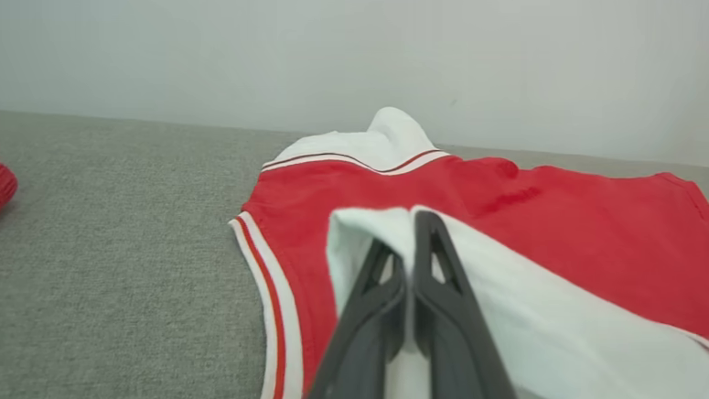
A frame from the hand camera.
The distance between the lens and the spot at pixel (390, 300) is 7.8 cm.
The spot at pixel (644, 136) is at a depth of 68.6 cm.
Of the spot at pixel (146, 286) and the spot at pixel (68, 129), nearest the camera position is the spot at pixel (146, 286).
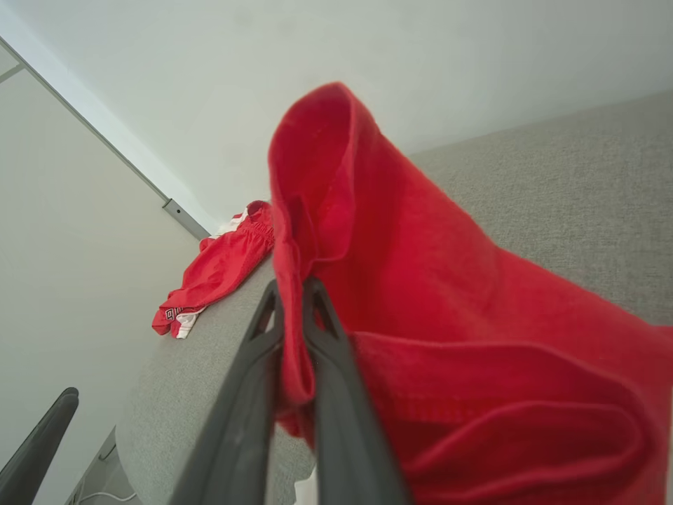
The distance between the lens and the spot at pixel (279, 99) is 65.1 cm.
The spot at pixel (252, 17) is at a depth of 54.9 cm.
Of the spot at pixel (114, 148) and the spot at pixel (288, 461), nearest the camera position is the spot at pixel (288, 461).
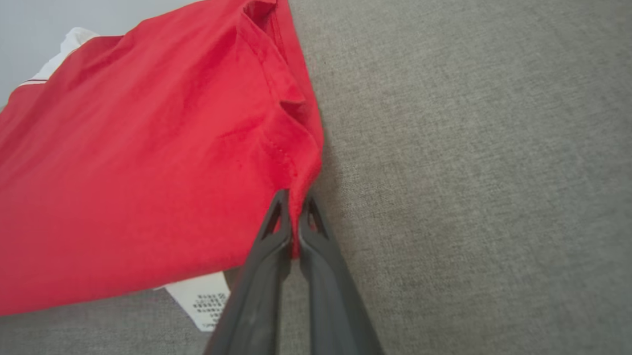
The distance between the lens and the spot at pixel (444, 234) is 11.5 cm.
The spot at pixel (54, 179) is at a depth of 18.8 cm.
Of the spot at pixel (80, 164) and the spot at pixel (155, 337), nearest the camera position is the spot at pixel (155, 337).
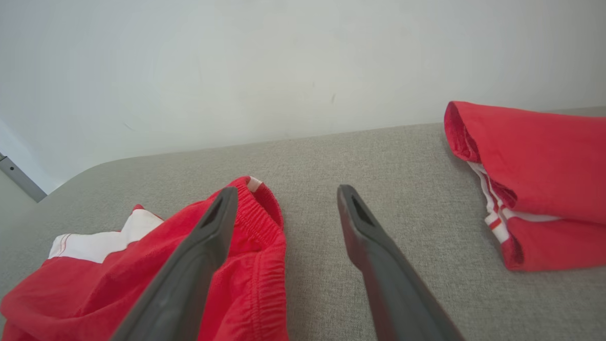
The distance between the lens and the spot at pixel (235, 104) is 54.3 cm.
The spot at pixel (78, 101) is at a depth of 64.7 cm.
